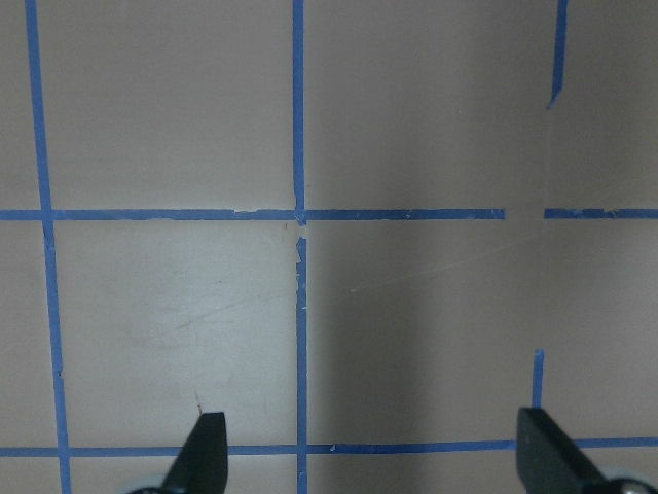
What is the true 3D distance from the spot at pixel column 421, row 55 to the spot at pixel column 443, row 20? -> About 3.7 centimetres, straight-line.
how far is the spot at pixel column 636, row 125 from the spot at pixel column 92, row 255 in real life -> It comes to 53.5 centimetres.
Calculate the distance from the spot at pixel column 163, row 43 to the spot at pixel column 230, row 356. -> My estimate is 30.0 centimetres.
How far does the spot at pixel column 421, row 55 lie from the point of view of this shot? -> The spot at pixel column 421, row 55 sits about 44.0 centimetres away.
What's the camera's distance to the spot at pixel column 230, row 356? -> Depth: 47.1 centimetres.
